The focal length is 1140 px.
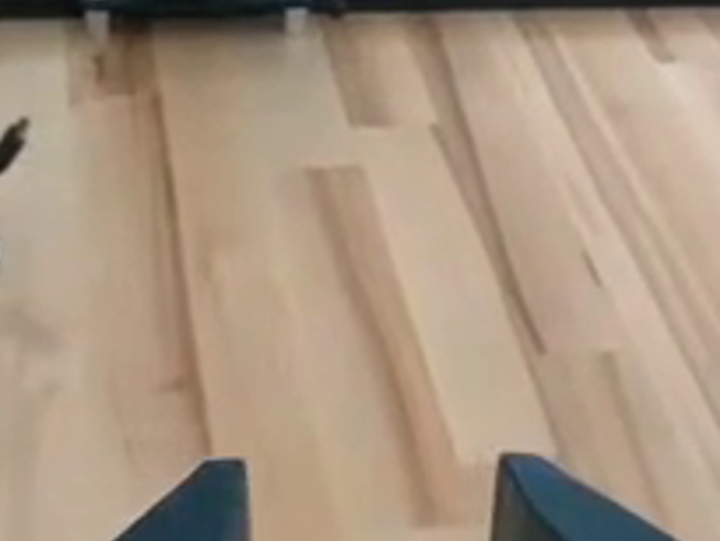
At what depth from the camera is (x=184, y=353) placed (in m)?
0.46

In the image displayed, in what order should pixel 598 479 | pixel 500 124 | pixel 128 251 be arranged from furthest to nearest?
pixel 500 124, pixel 128 251, pixel 598 479

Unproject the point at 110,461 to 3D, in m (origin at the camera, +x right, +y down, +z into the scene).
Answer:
(-0.093, 0.072, 0.417)

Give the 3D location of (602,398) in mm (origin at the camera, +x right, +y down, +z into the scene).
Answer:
(98, 53, 472)

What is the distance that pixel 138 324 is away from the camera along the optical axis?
466mm

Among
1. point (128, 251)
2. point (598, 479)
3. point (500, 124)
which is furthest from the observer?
point (500, 124)

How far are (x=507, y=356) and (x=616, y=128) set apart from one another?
180mm

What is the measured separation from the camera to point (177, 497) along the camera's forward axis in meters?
0.09

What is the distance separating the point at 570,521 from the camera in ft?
0.29

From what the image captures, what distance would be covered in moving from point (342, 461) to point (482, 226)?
15.4 cm

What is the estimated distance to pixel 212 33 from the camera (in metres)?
0.62

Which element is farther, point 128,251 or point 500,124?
point 500,124

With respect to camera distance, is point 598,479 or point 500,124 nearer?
point 598,479

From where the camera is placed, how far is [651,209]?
22.14 inches

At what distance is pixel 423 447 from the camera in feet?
1.45

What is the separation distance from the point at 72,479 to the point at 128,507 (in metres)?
0.02

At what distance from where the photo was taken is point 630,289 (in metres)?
0.52

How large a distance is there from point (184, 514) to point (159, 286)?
1.318 feet

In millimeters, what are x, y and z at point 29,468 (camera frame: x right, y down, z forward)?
(-122, 73, 409)

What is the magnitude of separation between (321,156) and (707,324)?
0.638 ft

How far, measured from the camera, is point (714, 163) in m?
0.60

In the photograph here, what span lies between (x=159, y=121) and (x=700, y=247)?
266 millimetres
